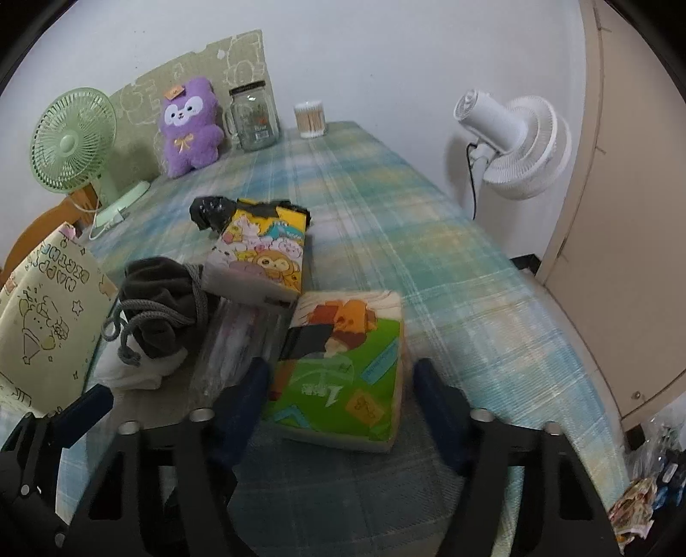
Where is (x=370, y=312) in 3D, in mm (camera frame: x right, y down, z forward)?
(13, 8, 118)

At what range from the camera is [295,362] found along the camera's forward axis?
10.7 centimetres

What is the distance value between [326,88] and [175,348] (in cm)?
60.4

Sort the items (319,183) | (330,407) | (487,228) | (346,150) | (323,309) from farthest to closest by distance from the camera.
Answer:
1. (487,228)
2. (346,150)
3. (319,183)
4. (323,309)
5. (330,407)

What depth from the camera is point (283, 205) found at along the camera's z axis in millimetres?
185

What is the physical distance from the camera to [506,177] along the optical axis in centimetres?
45.3

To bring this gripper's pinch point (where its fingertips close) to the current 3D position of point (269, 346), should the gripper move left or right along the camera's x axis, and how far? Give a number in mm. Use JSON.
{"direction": "left", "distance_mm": 41}

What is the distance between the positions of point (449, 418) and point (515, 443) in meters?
0.02

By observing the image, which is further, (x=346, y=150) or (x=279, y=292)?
(x=346, y=150)

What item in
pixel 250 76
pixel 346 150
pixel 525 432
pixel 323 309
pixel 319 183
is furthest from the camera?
pixel 250 76

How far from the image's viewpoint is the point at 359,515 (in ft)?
0.27

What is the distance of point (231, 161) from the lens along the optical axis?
0.42 meters

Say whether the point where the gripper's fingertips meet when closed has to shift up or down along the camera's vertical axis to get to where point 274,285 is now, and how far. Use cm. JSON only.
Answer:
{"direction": "up", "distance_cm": 4.1}

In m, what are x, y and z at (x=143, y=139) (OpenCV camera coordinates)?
(-0.482, -0.383, 0.424)

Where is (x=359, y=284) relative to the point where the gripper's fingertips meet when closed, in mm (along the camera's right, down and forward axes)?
(11, -44, 38)

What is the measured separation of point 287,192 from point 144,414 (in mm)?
254

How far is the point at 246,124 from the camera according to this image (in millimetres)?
400

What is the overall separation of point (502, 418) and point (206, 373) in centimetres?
16.1

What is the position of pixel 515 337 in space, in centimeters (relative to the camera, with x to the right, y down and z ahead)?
(9.9, 2.4, 12.5)

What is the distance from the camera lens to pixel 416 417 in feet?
0.36

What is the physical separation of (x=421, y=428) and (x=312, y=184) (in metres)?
0.27

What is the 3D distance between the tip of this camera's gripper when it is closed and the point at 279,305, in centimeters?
4.6

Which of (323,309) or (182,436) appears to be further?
(323,309)

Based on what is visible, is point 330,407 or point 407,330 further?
point 407,330

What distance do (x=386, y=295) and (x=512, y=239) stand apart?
3.578ft

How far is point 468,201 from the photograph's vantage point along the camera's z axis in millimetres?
599

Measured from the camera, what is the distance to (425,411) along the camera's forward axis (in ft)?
0.30
